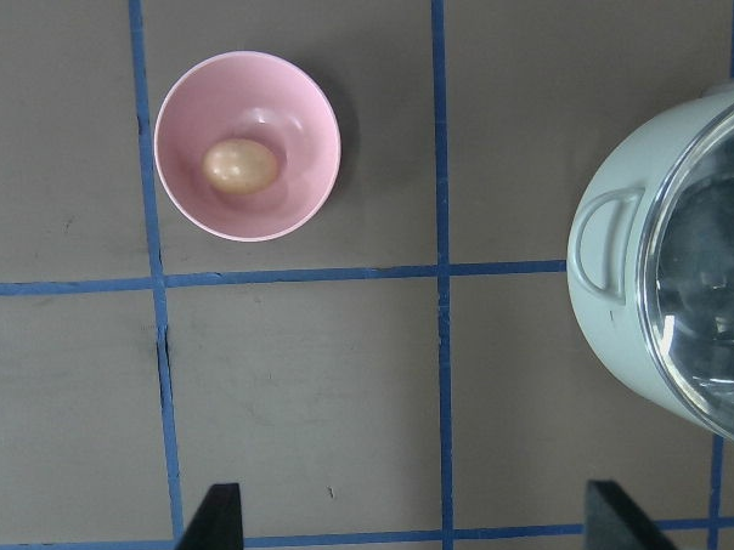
Input: If the tan egg at x=238, y=166 were pushed directly away from the lid, would it move to the right or left in the image?
Output: Left.
Input: From the camera's own point of view, is the tan egg at x=238, y=166 toward its right or left?
Output: Left.
Input: If you slide a sheet of paper down over the printed photo from its top edge, which of the tan egg at x=238, y=166 or the lid gets hidden first?
Output: The tan egg.
